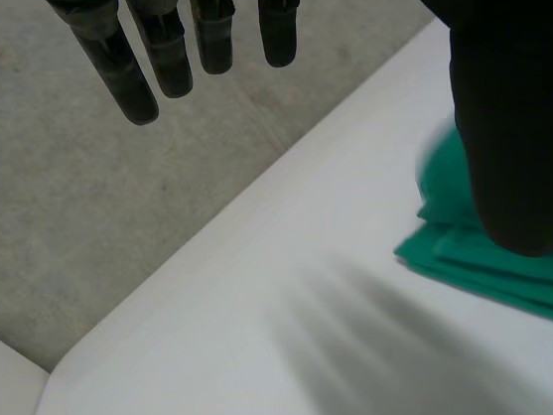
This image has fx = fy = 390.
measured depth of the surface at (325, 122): 73 centimetres.
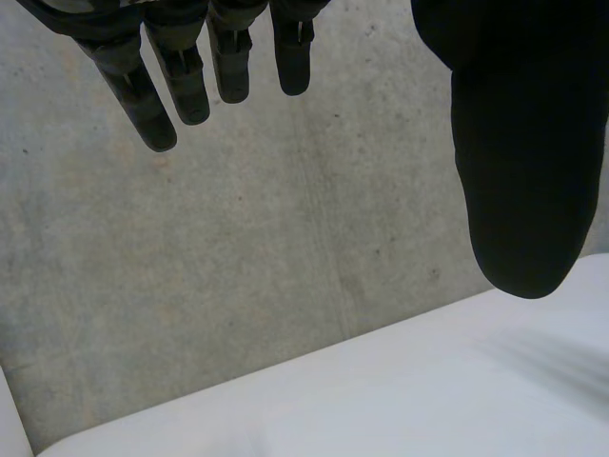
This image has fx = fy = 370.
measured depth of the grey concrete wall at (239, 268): 68 centimetres.
